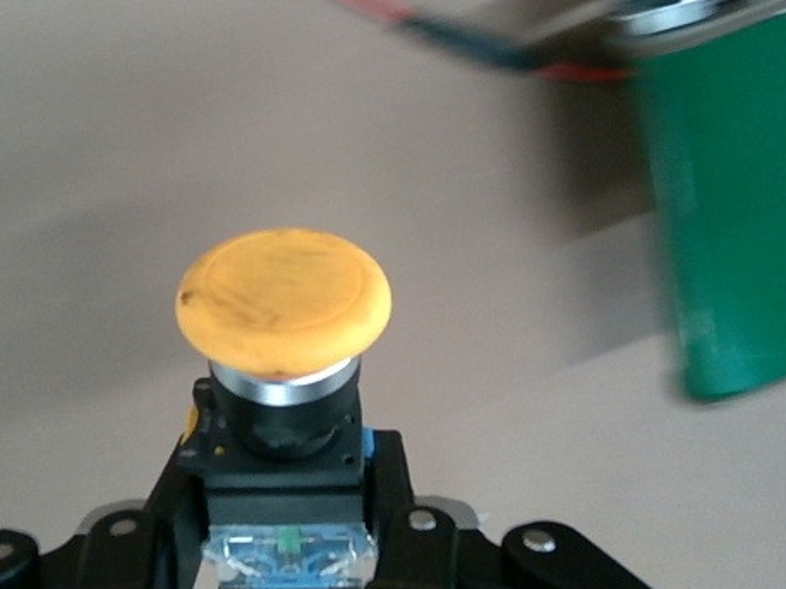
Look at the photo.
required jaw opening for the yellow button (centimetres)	3.8
